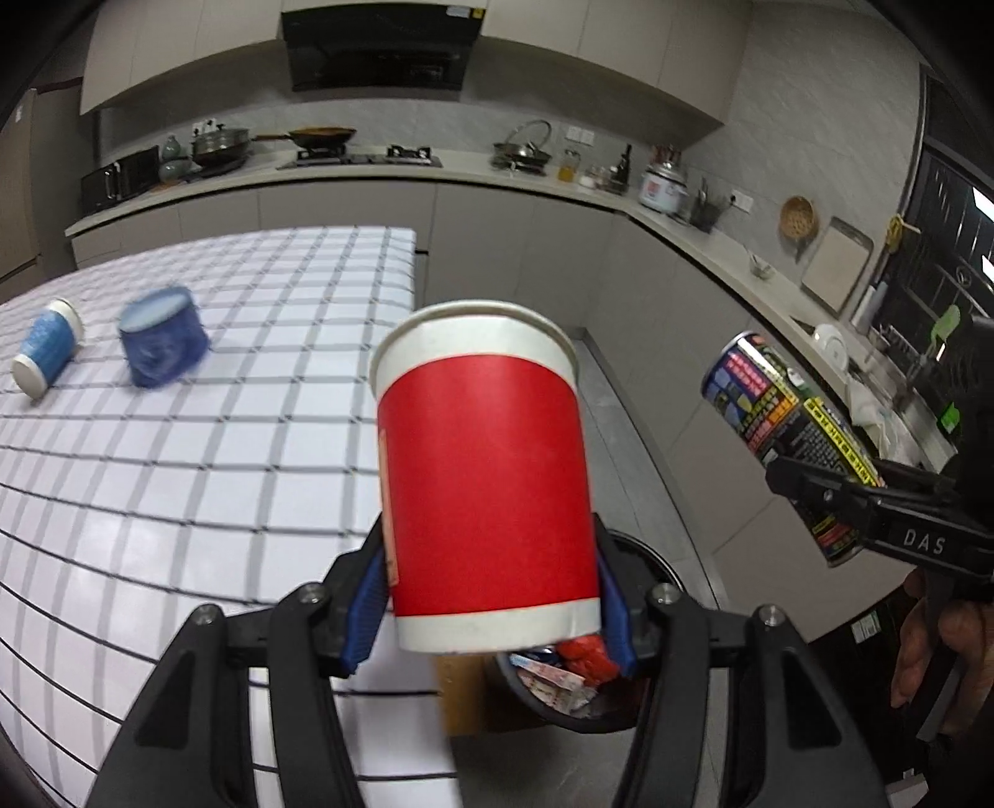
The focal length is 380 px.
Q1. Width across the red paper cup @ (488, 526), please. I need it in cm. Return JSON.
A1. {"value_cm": 5.1}

